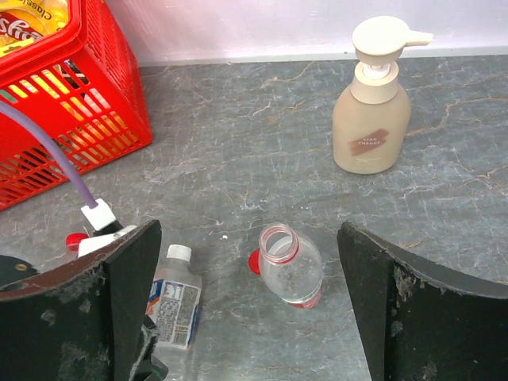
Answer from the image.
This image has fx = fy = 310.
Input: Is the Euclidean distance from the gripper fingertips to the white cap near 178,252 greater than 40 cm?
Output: nope
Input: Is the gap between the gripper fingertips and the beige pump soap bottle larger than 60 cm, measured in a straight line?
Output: nope
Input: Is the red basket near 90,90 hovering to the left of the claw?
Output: yep
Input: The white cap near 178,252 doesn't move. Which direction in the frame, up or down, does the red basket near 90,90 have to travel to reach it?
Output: down
